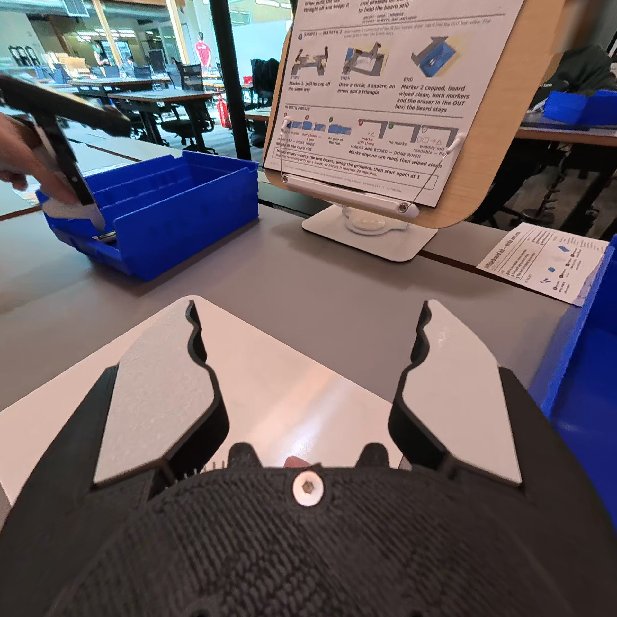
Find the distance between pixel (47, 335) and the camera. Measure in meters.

0.313

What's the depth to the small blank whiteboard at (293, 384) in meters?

0.260

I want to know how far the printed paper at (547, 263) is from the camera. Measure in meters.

0.404

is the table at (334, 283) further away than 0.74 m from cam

no

